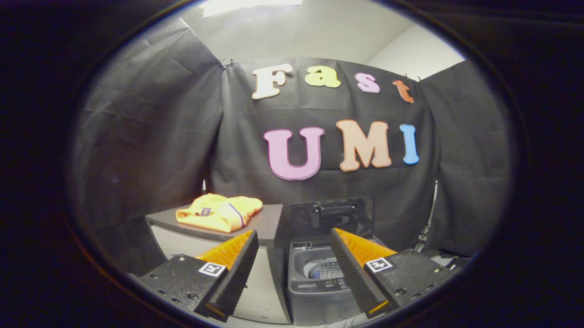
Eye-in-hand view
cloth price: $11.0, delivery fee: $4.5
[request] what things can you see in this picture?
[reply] there are colorful letters on a black curtain, an orange cloth on a box-like stand, a dark open container with something inside, and two gripper fingers.
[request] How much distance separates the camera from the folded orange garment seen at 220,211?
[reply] 29 cm
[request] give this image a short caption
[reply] robot gripper facing a black-draped workspace
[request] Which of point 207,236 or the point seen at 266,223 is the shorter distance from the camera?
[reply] point 207,236
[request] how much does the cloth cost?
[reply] the cloth costs $11.0.
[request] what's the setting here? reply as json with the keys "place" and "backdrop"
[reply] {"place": "indoors", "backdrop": "black fabric"}
